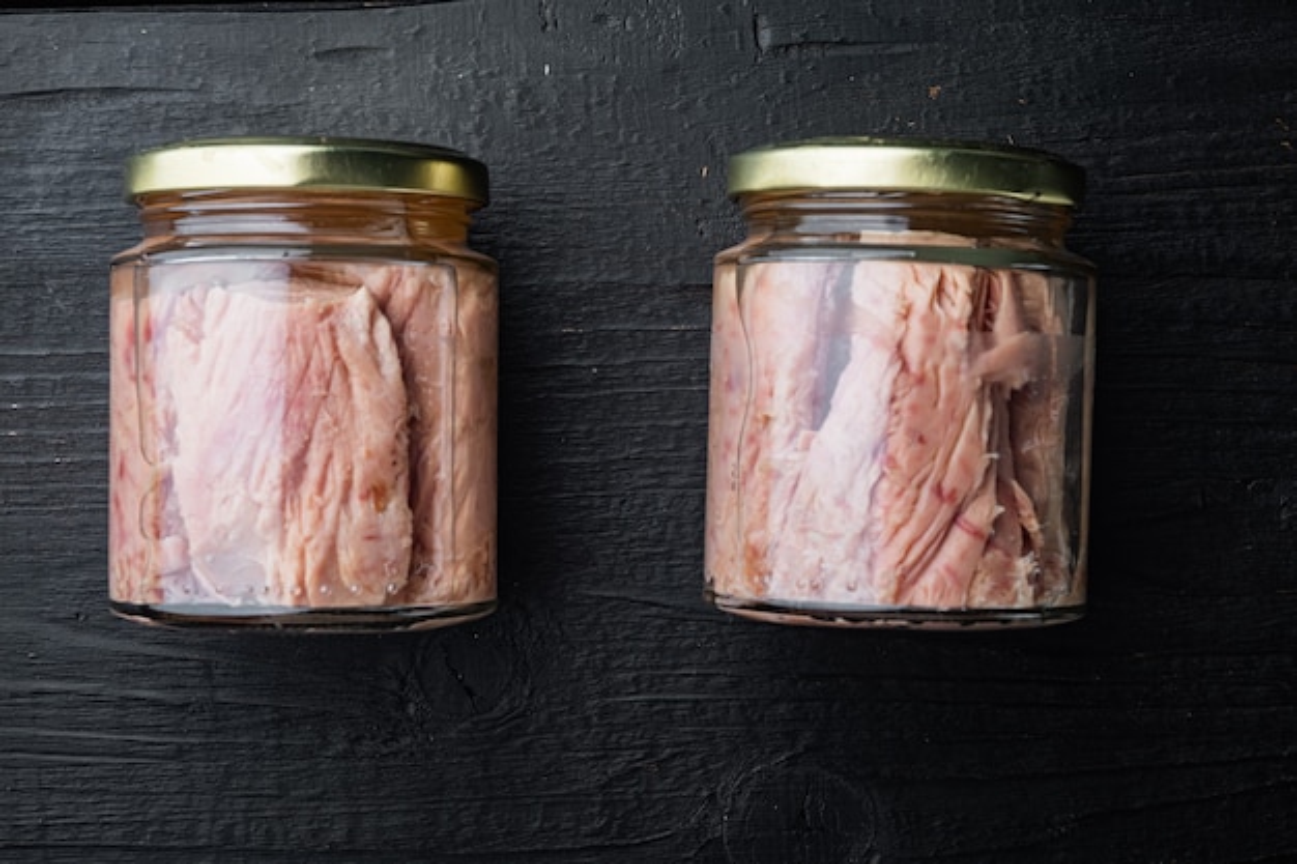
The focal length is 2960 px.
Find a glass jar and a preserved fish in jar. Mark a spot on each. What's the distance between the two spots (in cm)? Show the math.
Glass jar: at (301, 388), depth ≈ 54.1 cm
Preserved fish in jar: at (900, 388), depth ≈ 54.1 cm
Gap across the image ≈ 11.0 cm
Depth gap = 54.1 − 54.1 = 0.0 cm
Distance = √(gap across the image² + depth gap²) = √(11.0² + 0.0²) = 11.0 cm
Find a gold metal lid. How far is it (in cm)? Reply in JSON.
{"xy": [305, 166], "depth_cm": 54.5}
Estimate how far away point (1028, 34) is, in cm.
60.6
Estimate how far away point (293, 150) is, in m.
0.55
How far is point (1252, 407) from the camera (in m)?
0.61
